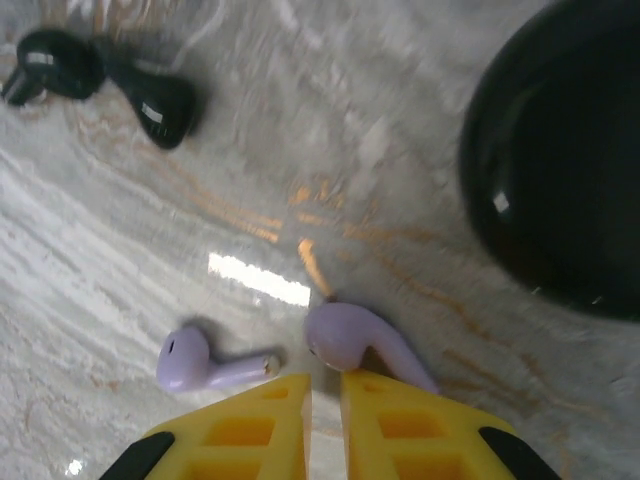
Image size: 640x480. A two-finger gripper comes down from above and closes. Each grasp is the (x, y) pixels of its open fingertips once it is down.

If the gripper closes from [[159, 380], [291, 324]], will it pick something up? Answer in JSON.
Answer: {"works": true}

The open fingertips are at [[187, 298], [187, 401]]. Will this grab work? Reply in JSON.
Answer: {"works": true}

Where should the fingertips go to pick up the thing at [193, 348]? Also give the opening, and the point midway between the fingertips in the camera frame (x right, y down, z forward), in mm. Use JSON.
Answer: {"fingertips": [[154, 360], [300, 388]], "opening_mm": 46, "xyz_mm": [-27, 36, 104]}

